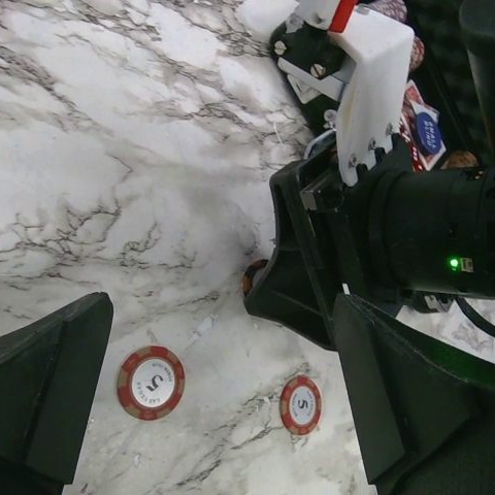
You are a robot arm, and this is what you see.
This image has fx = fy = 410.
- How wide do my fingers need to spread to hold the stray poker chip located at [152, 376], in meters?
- 0.039 meters
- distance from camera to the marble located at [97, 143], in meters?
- 0.235 meters
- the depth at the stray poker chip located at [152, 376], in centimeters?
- 22.7 centimeters
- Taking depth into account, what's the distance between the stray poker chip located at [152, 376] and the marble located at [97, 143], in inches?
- 5.4 inches
